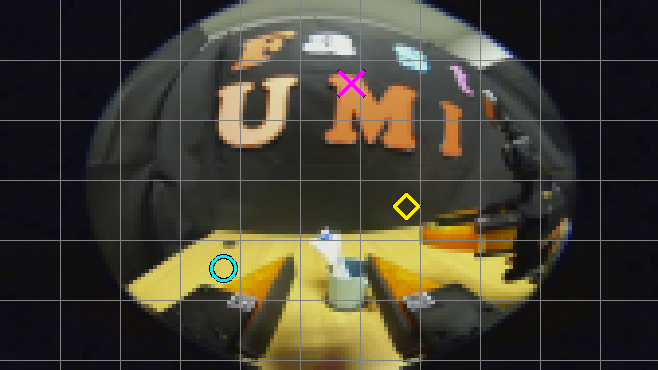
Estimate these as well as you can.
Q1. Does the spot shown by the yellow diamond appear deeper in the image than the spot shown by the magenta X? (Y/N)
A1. Y

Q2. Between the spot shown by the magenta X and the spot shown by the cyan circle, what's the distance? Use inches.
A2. Around 33.1in

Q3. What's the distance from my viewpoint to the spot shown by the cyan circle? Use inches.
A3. Around 13.9in

